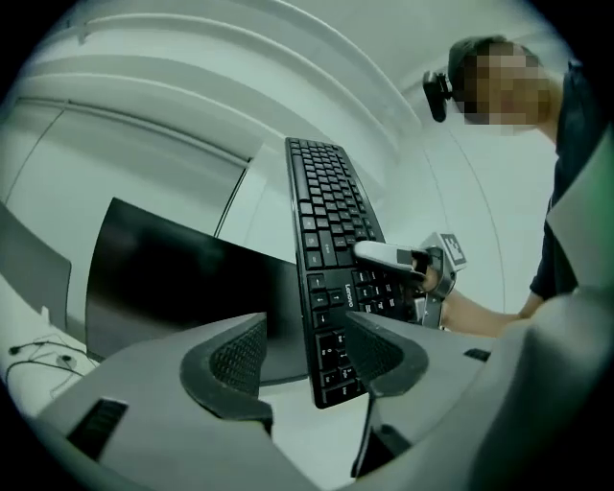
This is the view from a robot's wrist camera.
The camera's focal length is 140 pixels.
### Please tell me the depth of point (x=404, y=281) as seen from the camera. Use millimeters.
169

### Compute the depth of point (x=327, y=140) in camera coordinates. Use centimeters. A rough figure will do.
71

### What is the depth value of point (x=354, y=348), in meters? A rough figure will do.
0.08

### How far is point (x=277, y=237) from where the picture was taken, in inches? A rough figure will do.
25

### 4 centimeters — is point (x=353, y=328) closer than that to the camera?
no

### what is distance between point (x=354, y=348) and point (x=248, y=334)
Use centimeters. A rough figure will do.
7

